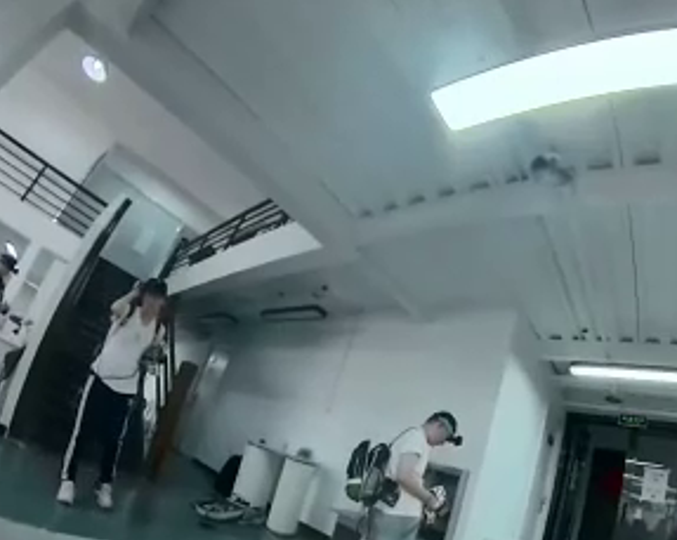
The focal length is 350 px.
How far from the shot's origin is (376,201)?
2.98 meters

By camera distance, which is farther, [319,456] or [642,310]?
[319,456]

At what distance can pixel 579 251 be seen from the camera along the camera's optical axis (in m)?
2.38

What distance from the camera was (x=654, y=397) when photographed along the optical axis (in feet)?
11.30

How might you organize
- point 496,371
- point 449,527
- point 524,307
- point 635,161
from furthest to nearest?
1. point 524,307
2. point 496,371
3. point 449,527
4. point 635,161

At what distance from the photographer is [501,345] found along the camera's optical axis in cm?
309.8

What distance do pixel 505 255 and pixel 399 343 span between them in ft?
5.58

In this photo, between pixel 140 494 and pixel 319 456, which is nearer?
pixel 140 494

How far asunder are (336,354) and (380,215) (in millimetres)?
2324

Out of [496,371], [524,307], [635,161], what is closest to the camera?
[635,161]

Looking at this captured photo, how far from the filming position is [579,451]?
4271 millimetres

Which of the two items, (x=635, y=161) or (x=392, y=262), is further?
(x=392, y=262)

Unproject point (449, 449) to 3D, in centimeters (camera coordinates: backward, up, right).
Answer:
(-278.3, -156.7, 93.2)

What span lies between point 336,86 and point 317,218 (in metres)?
1.04

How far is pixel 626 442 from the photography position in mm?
3833

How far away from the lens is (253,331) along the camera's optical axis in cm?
675.4

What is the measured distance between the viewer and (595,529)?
10.977 feet

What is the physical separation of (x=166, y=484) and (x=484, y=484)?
3.53 meters

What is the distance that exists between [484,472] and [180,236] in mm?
8382

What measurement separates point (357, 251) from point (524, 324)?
1.85 metres

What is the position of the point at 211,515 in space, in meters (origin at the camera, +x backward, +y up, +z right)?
(-2.838, -2.095, -1.311)

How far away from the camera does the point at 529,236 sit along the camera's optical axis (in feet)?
8.35

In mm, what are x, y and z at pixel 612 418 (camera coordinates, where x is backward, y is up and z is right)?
(-4220, -2166, 4299)
